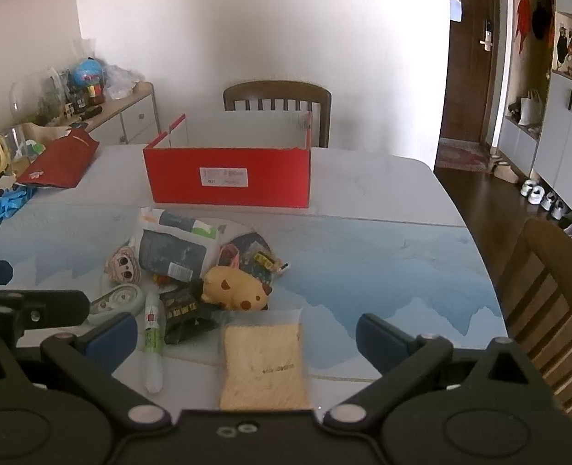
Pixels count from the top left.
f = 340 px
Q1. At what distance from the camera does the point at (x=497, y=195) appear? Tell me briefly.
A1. The z-distance from the camera to the point at (x=497, y=195) is 2.190 meters.

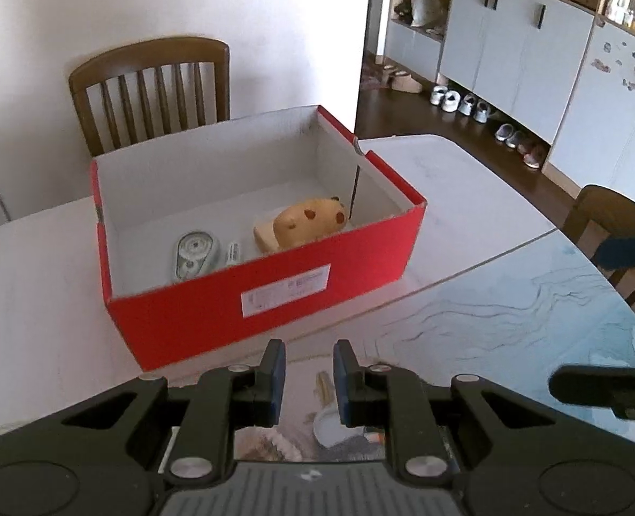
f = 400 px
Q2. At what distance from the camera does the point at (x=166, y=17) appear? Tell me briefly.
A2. The z-distance from the camera to the point at (x=166, y=17) is 0.887 meters.

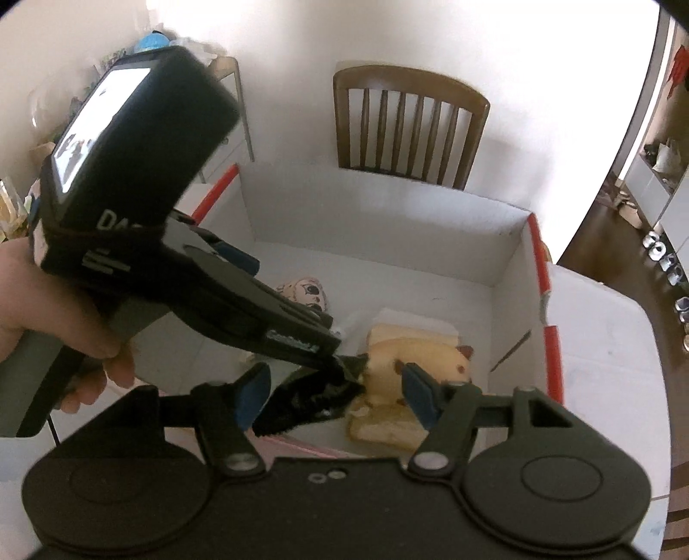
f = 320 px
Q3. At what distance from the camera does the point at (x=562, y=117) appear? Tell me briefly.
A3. The z-distance from the camera to the point at (x=562, y=117) is 0.681 meters.

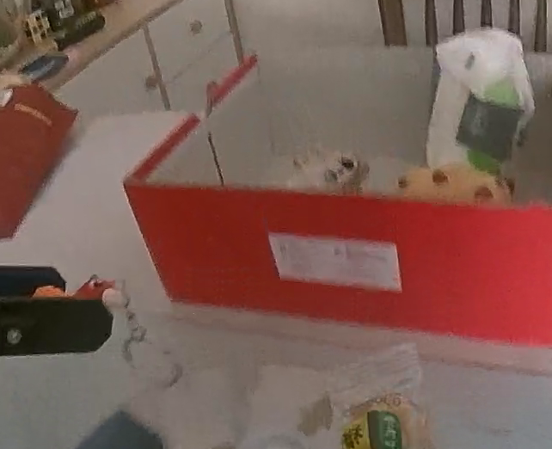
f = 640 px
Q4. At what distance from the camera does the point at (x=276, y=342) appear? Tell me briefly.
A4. The z-distance from the camera to the point at (x=276, y=342) is 0.415 meters.

